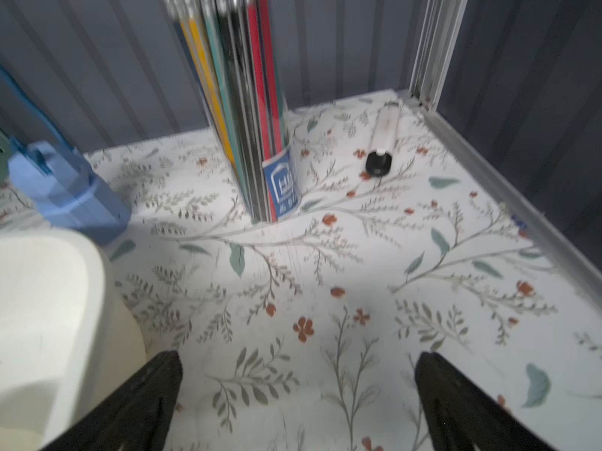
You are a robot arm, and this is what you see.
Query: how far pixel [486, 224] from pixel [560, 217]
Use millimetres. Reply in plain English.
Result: The distance separating pixel [486, 224] and pixel [560, 217] is roughly 65 mm.
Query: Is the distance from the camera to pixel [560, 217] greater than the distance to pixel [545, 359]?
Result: yes
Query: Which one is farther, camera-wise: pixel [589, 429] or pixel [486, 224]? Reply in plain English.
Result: Between pixel [589, 429] and pixel [486, 224], the more distant from the lens is pixel [486, 224].
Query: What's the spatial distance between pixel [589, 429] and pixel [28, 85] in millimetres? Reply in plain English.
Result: The 3D distance between pixel [589, 429] and pixel [28, 85] comes to 679 mm.
